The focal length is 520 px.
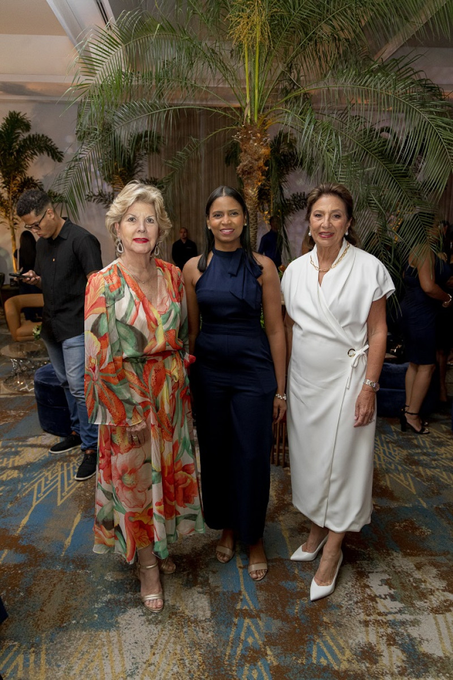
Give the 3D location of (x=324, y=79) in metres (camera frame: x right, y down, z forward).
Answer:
(0.71, -1.91, 3.83)

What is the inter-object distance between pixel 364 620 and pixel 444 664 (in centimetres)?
34

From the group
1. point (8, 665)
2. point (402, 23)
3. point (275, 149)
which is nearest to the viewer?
point (8, 665)

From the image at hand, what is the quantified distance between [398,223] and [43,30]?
24.5 feet

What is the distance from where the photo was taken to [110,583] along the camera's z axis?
2.49 meters

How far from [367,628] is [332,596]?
0.22 m

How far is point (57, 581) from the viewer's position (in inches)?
98.1

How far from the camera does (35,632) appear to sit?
2.18 metres

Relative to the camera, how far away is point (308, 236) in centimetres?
249

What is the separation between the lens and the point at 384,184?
3.88 m

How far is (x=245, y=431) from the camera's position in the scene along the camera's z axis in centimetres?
236

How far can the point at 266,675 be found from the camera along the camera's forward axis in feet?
6.46

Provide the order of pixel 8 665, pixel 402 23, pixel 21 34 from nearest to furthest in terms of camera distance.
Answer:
1. pixel 8 665
2. pixel 402 23
3. pixel 21 34

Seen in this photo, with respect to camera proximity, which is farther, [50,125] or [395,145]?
[50,125]

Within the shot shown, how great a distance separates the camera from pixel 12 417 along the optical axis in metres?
4.57

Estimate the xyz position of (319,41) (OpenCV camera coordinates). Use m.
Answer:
(0.70, -2.26, 3.95)

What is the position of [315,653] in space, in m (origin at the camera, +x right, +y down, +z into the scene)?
(0.35, 1.24, 2.06)

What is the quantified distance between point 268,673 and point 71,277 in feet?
8.00

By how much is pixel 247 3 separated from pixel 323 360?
2718 millimetres

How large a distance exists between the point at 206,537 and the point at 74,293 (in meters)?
1.72

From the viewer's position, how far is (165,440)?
7.39 feet

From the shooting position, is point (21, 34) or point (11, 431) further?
point (21, 34)

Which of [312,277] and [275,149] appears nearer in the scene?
[312,277]
